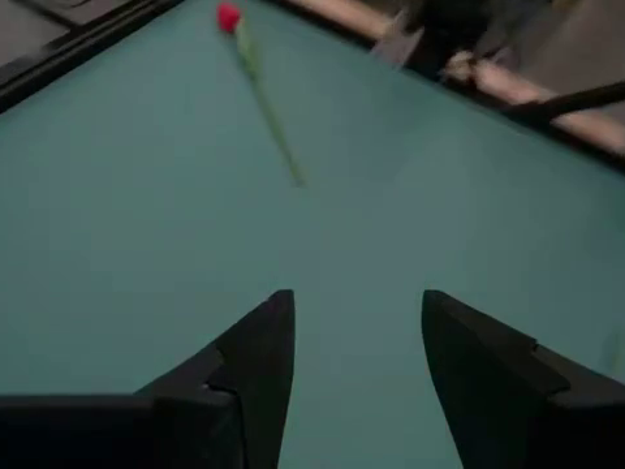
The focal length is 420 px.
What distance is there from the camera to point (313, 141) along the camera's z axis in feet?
1.66

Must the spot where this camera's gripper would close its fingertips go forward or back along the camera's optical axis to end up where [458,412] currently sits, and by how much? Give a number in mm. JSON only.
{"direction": "back", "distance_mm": 25}

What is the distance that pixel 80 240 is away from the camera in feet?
1.21

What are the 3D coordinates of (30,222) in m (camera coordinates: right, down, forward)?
(-0.245, -0.011, 0.369)

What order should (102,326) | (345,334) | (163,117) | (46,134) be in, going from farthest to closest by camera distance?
1. (163,117)
2. (46,134)
3. (345,334)
4. (102,326)

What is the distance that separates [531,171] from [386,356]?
1.183ft

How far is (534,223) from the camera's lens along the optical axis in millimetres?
506

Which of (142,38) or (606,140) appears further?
(606,140)

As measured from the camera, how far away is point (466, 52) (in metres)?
0.59

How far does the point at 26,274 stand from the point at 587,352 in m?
0.52

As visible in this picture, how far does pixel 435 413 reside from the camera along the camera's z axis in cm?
34.8

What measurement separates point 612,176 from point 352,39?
0.44m

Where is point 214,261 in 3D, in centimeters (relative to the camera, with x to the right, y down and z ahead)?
(-8.9, 2.4, 38.6)

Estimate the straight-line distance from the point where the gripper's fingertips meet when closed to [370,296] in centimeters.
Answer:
29.7

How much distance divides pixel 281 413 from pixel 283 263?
12.28 inches

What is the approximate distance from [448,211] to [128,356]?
362 mm

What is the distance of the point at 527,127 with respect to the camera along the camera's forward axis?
0.62 meters

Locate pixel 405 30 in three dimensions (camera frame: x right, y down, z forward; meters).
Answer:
(0.150, -0.326, 0.672)

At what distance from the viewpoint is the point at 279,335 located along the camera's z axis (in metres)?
0.08

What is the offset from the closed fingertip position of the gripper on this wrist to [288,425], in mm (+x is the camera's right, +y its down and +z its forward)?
(-31, 125, 210)

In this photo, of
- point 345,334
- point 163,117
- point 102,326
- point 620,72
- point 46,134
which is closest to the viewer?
point 102,326

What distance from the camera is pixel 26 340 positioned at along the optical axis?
314 millimetres

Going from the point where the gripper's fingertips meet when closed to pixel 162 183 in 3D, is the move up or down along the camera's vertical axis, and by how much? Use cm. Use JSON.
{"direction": "up", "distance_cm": 7.1}

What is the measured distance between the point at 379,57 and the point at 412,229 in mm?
322

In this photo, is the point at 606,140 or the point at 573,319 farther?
the point at 606,140

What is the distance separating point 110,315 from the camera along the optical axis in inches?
13.31

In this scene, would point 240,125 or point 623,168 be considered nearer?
point 240,125
